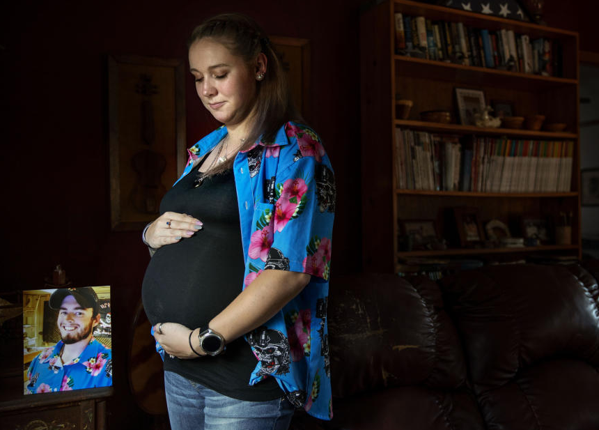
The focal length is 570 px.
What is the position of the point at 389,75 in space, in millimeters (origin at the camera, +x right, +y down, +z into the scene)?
(440, -679, 2749)

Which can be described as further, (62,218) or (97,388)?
(62,218)

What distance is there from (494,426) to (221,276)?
3.31 feet

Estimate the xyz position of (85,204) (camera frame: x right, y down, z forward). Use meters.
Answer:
(-0.91, -0.04, 2.42)

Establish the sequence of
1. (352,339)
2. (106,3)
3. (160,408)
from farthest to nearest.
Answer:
(106,3) > (160,408) > (352,339)

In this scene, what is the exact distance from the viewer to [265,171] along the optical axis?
115 cm

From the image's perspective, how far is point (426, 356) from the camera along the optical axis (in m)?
1.62

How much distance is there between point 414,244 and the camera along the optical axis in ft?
9.99

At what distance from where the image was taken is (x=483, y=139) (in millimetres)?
3163

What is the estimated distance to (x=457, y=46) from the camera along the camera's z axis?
3.02m

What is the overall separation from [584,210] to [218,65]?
6482 mm

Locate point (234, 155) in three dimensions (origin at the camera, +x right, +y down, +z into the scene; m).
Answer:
(-0.14, -0.13, 1.24)

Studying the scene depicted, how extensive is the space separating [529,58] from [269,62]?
252 centimetres

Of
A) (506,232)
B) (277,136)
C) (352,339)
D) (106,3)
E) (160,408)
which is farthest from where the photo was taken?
(506,232)

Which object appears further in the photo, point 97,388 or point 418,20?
point 418,20

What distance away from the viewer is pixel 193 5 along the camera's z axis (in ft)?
8.59

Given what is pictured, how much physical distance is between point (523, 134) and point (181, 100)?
190 centimetres

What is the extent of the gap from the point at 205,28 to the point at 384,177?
171 cm

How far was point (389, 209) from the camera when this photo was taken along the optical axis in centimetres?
278

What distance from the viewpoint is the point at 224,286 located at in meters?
1.18

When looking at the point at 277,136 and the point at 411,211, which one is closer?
the point at 277,136

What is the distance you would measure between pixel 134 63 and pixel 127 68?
0.04 meters

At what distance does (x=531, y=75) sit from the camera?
3.18 m
